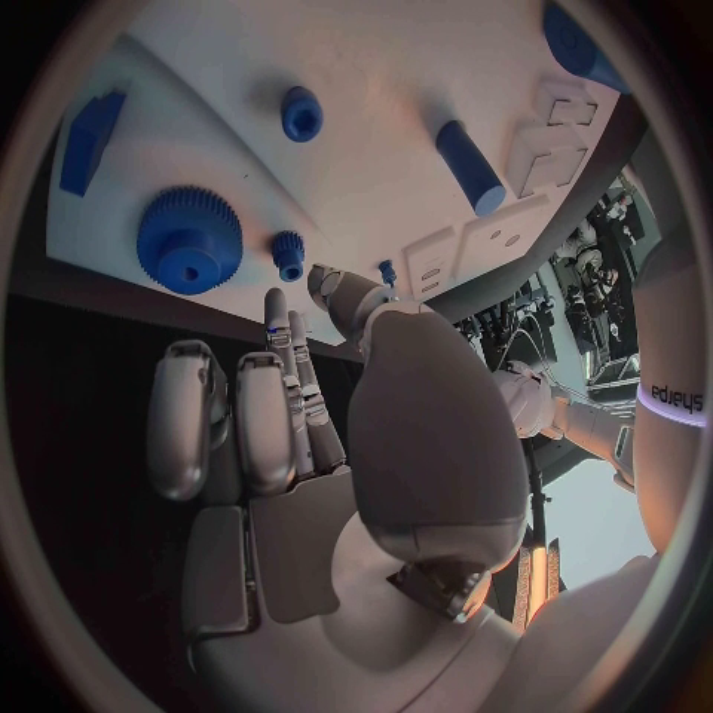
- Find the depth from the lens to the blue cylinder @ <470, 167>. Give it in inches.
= 2.7
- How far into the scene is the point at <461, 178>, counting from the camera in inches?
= 2.9
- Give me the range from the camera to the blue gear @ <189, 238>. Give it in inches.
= 2.9
